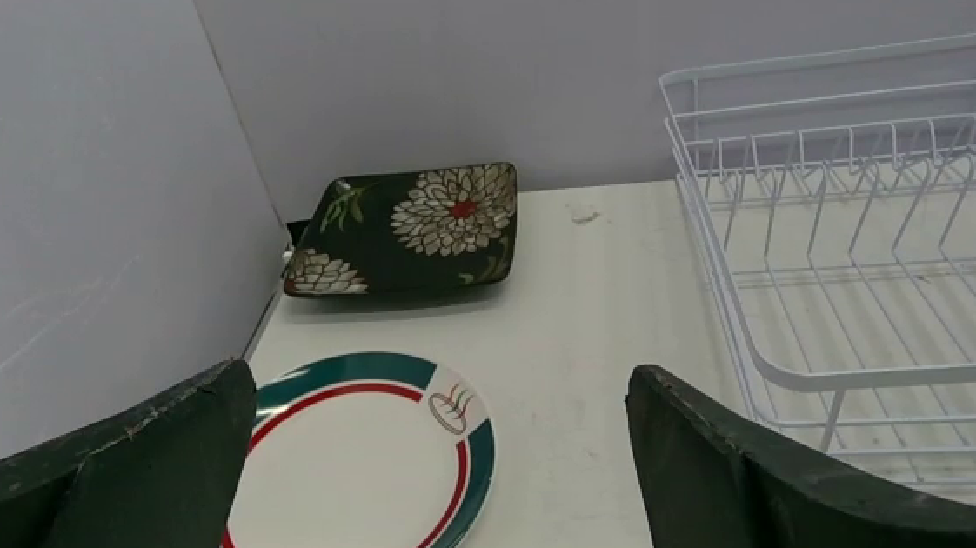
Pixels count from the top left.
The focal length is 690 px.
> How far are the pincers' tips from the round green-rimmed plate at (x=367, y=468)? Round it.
30 cm
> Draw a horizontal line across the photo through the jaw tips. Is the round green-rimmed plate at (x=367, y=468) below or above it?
below
